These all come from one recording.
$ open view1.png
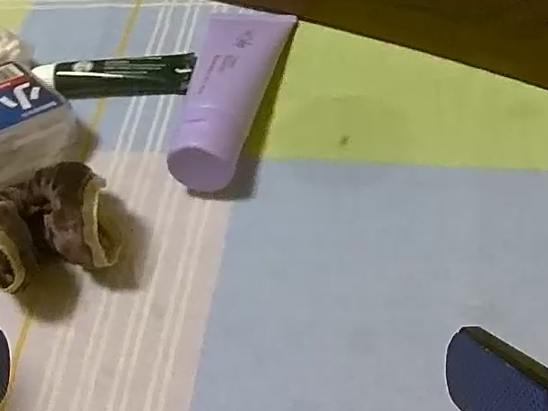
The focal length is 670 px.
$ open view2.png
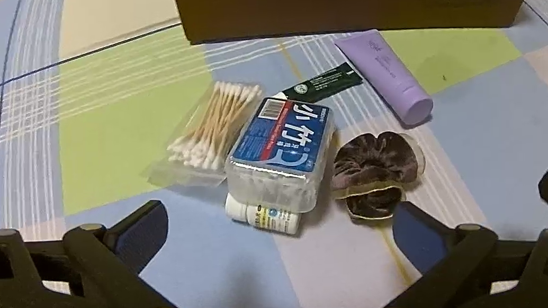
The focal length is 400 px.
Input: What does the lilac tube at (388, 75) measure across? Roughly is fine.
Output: roughly 0.03 meters
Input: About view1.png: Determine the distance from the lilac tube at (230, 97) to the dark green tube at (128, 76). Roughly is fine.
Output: roughly 0.06 meters
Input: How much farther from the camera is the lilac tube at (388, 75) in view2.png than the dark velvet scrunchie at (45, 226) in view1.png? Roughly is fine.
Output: 0.04 meters
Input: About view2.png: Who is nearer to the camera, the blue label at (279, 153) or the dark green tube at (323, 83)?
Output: the blue label
